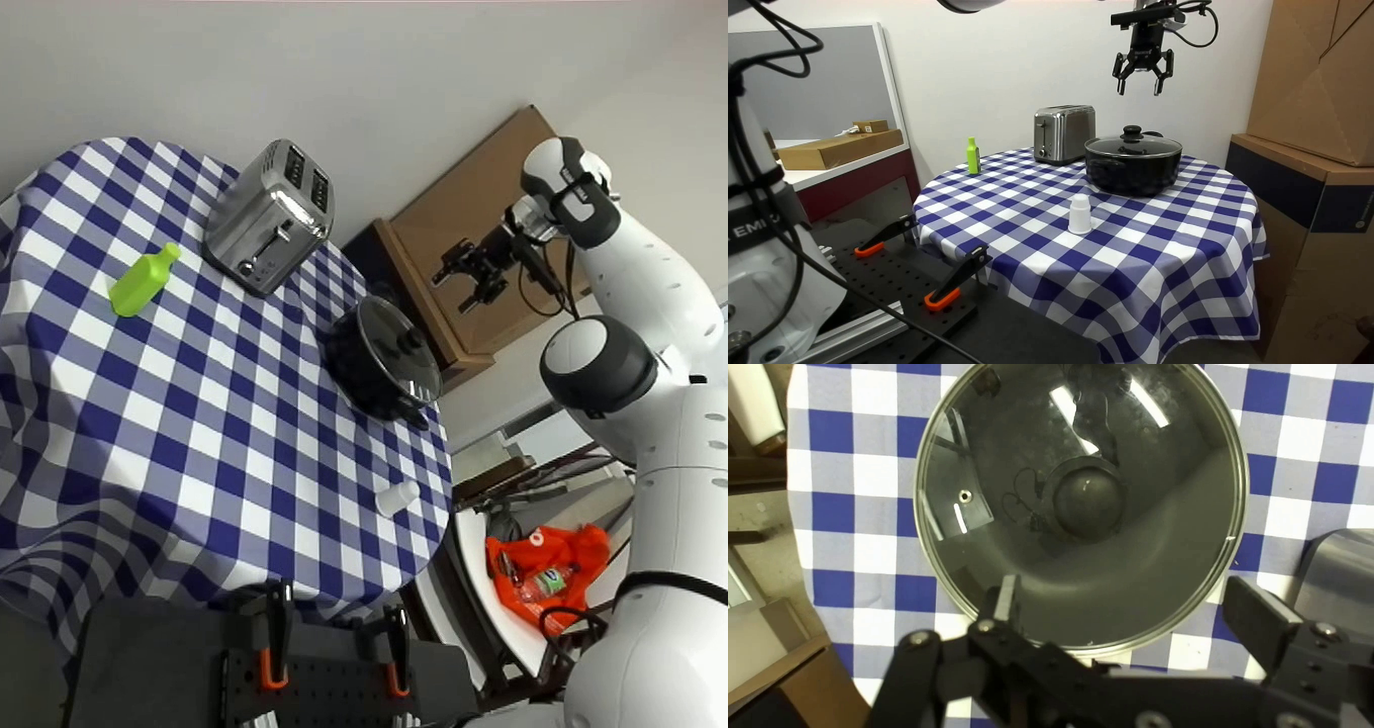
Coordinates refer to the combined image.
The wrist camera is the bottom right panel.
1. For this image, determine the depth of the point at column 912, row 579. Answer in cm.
40.0 centimetres
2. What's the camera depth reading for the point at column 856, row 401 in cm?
36.9 centimetres
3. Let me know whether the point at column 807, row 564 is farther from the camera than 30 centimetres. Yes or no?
Yes
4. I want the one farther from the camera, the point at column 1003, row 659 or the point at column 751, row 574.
The point at column 751, row 574
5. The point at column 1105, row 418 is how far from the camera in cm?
32.1 centimetres
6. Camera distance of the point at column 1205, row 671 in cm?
41.7 centimetres
